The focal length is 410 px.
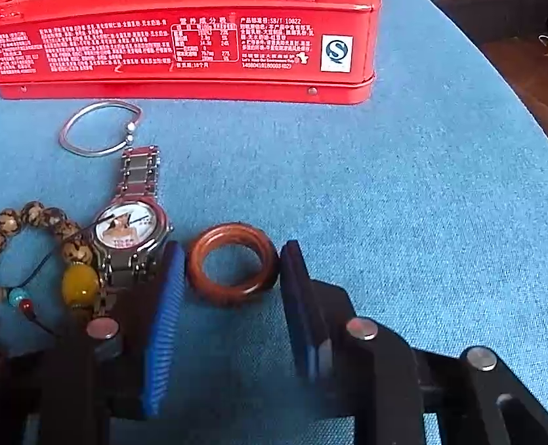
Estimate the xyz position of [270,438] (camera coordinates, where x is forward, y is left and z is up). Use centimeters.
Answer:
(10.3, 0.0, -6.2)

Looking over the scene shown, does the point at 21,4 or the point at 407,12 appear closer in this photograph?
the point at 21,4

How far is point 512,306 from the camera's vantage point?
12.9 cm

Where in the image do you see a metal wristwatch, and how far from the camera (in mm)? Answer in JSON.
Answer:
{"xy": [129, 228], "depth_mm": 143}

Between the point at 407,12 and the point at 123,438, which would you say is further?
the point at 407,12

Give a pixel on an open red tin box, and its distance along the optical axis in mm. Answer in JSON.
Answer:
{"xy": [191, 14], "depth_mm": 176}

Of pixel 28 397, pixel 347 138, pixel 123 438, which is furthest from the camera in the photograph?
pixel 347 138

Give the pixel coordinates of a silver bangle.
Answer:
(99, 136)

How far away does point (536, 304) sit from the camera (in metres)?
0.128

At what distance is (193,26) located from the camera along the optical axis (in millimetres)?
181

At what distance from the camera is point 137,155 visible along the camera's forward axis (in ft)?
0.559

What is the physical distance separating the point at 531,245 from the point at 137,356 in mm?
154

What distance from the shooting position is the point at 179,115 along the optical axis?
204mm

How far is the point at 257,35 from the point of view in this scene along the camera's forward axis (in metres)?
0.183

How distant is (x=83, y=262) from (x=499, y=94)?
0.829 ft

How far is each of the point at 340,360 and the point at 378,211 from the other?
0.090 metres

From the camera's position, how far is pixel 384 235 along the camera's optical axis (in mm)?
152

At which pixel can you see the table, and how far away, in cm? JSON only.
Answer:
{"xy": [461, 198], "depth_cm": 16.5}

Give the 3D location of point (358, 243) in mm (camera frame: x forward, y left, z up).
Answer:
(149, -32, -8)

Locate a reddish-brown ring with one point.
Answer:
[231,263]

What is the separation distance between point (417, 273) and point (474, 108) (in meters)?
0.129

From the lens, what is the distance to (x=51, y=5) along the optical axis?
0.171 m
